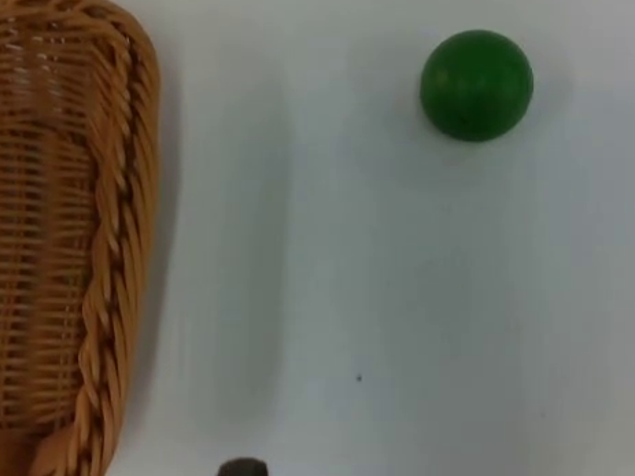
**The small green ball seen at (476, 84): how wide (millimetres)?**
44 mm

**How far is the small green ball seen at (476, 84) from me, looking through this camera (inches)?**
12.9 in

